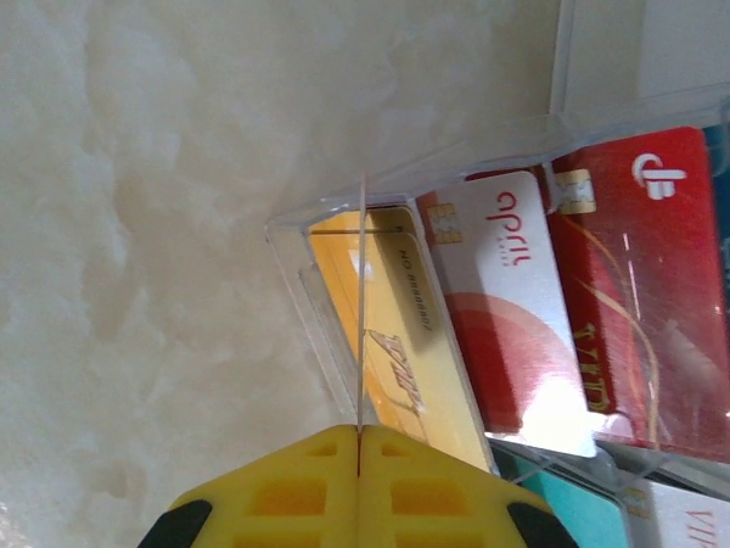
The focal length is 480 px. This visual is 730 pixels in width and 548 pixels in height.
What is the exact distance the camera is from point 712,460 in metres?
0.126

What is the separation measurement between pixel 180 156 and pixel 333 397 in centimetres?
10.1

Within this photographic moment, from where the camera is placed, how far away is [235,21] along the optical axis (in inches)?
5.79

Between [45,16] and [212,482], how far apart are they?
0.136 m

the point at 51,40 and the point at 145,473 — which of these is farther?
the point at 145,473

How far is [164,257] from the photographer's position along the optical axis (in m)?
0.152

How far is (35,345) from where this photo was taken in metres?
0.142

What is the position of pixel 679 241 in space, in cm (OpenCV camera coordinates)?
(7.0, -0.7, 10.8)

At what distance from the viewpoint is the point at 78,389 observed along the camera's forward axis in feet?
0.488

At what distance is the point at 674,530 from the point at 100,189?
19.8 centimetres

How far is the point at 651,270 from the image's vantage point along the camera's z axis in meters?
0.114

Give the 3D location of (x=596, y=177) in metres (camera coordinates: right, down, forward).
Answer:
(0.054, -0.023, 0.112)

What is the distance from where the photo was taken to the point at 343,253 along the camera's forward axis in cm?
14.2

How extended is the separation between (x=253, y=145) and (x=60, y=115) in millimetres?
56

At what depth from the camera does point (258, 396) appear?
0.562 ft

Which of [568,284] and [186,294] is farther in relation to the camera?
[186,294]

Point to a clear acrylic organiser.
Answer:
(326, 346)

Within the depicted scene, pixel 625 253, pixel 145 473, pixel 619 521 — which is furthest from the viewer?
pixel 145 473
